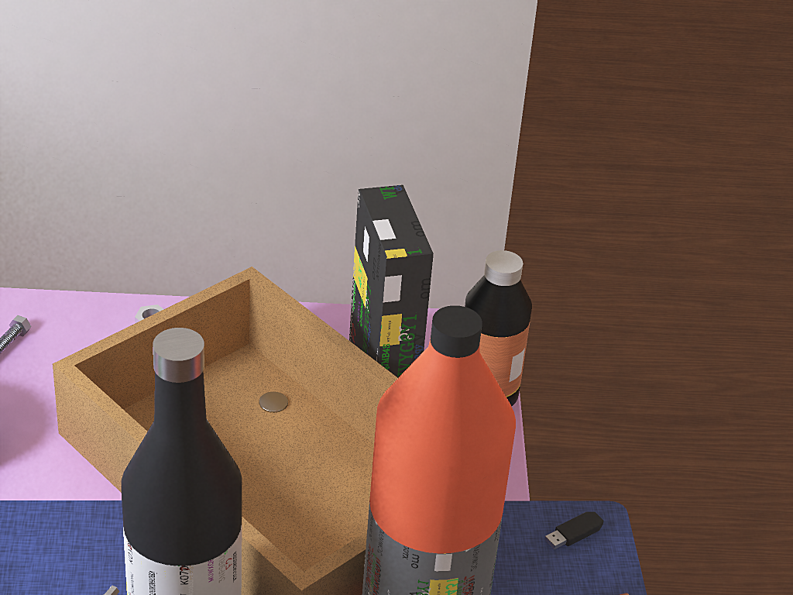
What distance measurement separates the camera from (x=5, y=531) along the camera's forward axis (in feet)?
4.066

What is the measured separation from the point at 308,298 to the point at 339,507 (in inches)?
18.38

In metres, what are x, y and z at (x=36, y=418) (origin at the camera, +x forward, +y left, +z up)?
(1.336, 0.294, -0.099)

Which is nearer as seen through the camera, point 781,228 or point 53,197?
point 53,197

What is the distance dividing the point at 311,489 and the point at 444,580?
0.830 ft

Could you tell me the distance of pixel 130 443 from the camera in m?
1.228

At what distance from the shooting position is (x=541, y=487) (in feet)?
7.768

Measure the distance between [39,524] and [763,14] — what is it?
2.637 meters

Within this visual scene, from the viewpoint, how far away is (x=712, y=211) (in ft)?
9.636

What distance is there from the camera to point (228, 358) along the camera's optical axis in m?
1.405

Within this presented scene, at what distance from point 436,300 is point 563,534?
494mm

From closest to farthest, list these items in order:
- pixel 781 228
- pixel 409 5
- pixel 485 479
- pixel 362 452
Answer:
pixel 485 479, pixel 362 452, pixel 409 5, pixel 781 228

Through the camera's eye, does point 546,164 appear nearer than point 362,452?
No

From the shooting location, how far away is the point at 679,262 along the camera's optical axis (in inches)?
110.76

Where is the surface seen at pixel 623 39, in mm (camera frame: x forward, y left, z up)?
(3403, -471, 537)

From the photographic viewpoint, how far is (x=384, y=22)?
4.946ft

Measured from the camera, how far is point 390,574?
1069mm

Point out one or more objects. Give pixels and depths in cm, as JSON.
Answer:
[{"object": "bottle", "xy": [181, 486], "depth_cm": 99.7}, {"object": "coin", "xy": [273, 402], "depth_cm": 136.2}]
